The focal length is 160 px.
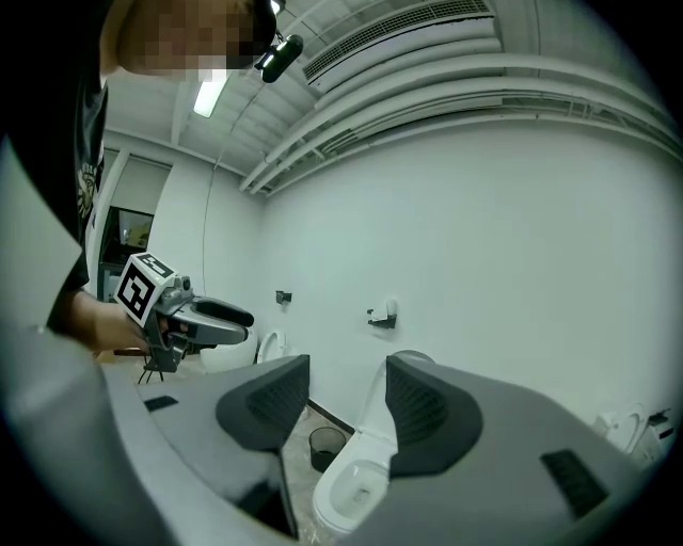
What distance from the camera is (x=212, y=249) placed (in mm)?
1975

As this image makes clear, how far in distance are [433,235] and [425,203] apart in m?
0.243

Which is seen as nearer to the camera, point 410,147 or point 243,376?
point 243,376

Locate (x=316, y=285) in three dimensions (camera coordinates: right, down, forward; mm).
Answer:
(-257, 85, 1499)

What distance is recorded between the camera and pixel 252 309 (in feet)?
7.684

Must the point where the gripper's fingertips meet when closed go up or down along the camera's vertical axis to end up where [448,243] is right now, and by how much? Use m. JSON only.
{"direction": "up", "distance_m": 0.251}

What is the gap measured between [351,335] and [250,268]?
6.873ft

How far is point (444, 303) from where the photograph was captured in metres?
0.841

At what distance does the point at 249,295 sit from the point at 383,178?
250.3cm

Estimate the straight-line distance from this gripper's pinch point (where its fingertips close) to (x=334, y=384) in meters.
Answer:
1.434

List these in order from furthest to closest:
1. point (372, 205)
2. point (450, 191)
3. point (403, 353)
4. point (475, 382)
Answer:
point (372, 205) > point (450, 191) > point (403, 353) > point (475, 382)

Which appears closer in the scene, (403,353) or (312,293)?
(403,353)

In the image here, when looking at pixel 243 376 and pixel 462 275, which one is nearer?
pixel 243 376

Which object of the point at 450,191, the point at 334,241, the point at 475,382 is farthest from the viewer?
the point at 334,241

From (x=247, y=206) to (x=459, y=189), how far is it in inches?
112.33

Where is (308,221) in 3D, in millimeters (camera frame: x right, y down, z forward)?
(-384, -609, 1702)

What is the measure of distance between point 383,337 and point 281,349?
821 mm

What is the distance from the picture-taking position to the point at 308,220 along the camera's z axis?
1.703m

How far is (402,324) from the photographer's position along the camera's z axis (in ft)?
3.204

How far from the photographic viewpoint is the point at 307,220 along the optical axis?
67.33 inches

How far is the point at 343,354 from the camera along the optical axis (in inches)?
48.04

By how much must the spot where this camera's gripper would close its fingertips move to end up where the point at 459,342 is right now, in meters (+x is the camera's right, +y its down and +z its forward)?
(0.660, 0.323, 0.649)

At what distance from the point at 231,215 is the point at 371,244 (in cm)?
231.4

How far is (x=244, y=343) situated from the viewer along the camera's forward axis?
161.2 cm

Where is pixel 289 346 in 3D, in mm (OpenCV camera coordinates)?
(-498, 645, 1377)

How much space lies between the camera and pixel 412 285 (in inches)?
38.30

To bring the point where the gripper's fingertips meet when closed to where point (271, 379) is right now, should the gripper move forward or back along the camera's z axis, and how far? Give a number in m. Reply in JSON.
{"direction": "back", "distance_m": 0.040}
